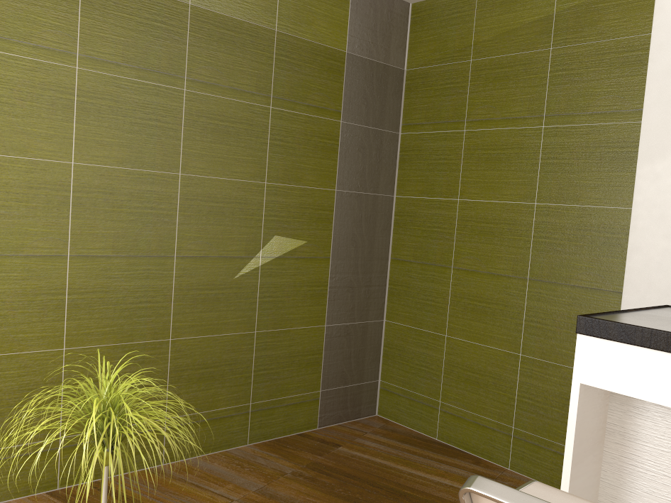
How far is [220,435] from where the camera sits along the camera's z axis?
3.46 m

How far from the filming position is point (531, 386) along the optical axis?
3.42 m

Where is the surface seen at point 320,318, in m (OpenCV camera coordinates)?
(-0.09, 0.41, 3.87)

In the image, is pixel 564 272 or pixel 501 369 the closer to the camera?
pixel 564 272

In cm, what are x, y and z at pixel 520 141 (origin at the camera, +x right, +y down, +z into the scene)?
(103, -61, 349)

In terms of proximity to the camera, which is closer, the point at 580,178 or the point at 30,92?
the point at 30,92

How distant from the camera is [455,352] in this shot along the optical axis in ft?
12.5

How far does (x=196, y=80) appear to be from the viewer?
315 centimetres

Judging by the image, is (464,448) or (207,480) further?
(464,448)

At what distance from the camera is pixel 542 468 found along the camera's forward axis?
337 cm

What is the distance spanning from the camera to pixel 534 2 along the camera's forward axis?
344 centimetres

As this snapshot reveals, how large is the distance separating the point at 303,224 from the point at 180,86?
1.06 meters

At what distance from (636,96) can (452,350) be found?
5.71 feet

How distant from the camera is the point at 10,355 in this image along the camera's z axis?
8.89ft

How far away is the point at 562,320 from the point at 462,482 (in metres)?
1.00

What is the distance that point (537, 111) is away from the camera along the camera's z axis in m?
3.42

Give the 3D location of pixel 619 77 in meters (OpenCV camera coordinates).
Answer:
(1.40, -0.85, 3.09)

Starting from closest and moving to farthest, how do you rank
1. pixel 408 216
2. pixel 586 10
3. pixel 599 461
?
pixel 599 461 < pixel 586 10 < pixel 408 216

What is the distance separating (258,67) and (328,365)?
6.03 ft

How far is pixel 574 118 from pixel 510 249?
0.77m

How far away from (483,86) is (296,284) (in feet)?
5.23

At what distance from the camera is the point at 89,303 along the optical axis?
291 centimetres

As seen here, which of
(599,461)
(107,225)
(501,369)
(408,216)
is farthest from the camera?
(408,216)
